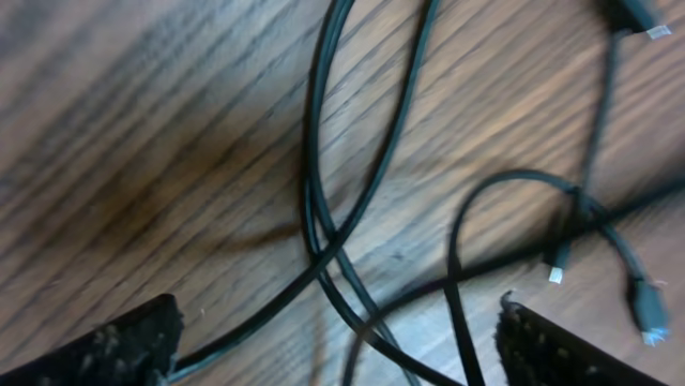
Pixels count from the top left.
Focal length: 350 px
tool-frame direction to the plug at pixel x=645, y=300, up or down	down
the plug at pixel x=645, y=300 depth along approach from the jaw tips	7.4 centimeters
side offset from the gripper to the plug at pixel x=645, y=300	right: 16.7 centimeters
